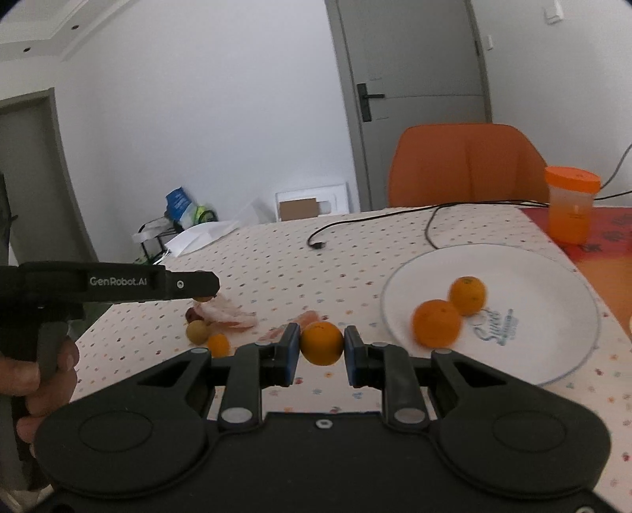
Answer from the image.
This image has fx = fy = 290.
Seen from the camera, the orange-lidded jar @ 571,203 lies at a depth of 31.0 cm.
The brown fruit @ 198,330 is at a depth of 28.7 cm.
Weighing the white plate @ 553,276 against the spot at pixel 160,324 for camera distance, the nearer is the white plate @ 553,276.
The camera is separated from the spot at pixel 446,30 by 119.9 cm.
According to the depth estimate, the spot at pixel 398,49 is 131.5 cm from the camera.
